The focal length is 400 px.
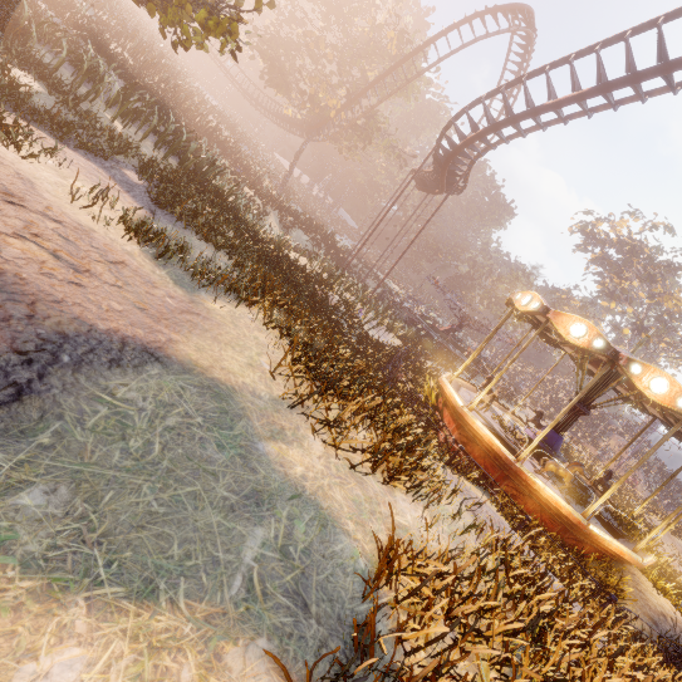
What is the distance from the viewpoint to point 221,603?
250 cm

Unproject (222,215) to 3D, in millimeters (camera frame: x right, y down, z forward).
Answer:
(-3555, -3836, 12403)

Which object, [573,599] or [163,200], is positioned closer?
[573,599]

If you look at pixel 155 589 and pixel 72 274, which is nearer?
pixel 155 589

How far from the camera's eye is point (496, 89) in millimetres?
16032

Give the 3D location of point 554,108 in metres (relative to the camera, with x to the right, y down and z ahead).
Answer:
(7.98, -8.66, 14.33)

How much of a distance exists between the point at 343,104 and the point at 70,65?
2487 centimetres

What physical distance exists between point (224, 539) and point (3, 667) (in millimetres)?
1276

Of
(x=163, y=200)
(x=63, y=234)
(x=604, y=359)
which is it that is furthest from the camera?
(x=604, y=359)

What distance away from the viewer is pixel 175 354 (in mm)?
4444

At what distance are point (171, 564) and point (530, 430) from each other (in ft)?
41.7

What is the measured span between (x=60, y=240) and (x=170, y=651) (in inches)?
183

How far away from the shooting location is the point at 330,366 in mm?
7516

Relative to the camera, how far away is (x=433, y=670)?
2.72 metres

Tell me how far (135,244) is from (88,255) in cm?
128

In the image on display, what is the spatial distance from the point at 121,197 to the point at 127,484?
665 cm

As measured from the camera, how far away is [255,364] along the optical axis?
5.46 meters

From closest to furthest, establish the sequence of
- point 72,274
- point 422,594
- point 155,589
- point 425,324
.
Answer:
point 155,589
point 422,594
point 72,274
point 425,324

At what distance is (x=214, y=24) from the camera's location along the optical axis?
5776 millimetres

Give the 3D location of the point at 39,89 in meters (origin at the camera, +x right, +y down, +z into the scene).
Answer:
(-6.69, -5.62, 9.28)

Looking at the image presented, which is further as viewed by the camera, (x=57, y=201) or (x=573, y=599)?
(x=57, y=201)

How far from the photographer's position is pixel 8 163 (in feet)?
19.0

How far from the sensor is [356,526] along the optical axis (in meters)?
3.92
